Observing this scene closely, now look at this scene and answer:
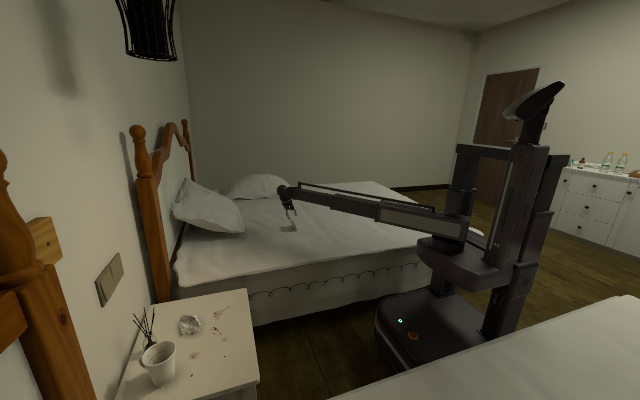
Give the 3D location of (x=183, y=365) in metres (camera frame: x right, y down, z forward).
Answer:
(-0.441, 0.534, 0.833)

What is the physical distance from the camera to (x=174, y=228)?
1.51 meters

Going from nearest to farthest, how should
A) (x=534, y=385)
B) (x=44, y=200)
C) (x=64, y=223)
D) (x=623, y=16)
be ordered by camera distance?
1. (x=44, y=200)
2. (x=64, y=223)
3. (x=534, y=385)
4. (x=623, y=16)

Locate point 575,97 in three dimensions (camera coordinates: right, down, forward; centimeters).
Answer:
(312.5, -125.4, 315.6)

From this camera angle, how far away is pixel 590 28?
2985 millimetres

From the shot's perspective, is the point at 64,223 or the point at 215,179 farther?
the point at 215,179

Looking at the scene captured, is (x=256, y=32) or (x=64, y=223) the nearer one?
(x=64, y=223)

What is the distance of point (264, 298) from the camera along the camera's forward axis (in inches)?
54.31

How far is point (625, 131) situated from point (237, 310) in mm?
4199

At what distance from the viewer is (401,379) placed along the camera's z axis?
29.85 inches

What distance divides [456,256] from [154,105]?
1.80m

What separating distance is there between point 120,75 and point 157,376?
3.571ft

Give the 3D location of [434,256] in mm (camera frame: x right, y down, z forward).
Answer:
(509, 251, 1147)

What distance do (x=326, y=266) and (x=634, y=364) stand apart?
117.3 centimetres

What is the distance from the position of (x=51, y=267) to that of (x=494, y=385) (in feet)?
3.57

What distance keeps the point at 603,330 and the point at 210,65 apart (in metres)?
3.88

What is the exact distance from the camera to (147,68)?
142.6 centimetres

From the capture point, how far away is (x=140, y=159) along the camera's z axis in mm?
999

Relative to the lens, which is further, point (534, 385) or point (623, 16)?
point (623, 16)

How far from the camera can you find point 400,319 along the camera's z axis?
52.30 inches

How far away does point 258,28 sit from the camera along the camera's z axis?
10.529 ft

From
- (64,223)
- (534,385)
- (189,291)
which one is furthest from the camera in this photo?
(189,291)

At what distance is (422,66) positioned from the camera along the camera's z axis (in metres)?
4.13
